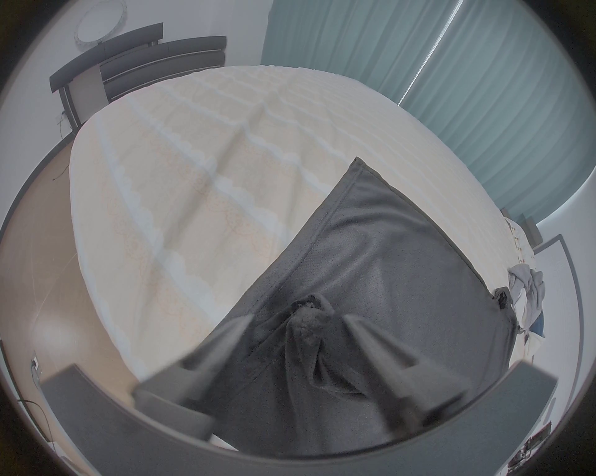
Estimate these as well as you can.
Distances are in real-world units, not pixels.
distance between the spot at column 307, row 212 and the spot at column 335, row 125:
0.220 m.
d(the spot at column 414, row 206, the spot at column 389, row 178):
0.058 m.
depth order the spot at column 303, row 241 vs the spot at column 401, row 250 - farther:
The spot at column 401, row 250.
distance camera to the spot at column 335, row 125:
0.254 m.
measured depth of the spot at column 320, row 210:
0.151 m.
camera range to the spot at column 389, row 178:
0.219 m.
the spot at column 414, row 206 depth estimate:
0.197 m.
